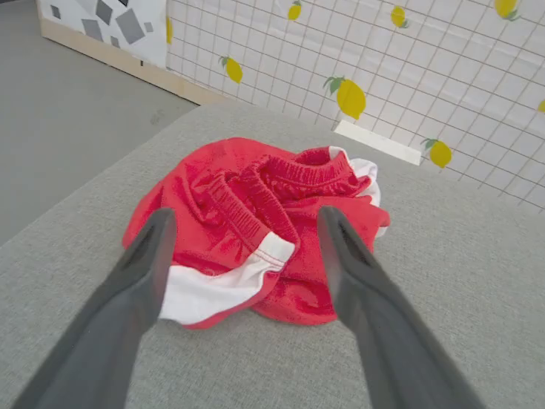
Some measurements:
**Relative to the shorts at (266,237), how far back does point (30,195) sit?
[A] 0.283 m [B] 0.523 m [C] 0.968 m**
B

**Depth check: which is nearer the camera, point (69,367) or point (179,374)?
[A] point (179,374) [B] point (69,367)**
B

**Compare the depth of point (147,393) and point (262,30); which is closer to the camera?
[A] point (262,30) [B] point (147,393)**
B

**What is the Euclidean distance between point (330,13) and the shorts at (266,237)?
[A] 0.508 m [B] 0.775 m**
B

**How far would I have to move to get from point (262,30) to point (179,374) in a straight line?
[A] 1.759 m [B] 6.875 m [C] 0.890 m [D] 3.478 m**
C

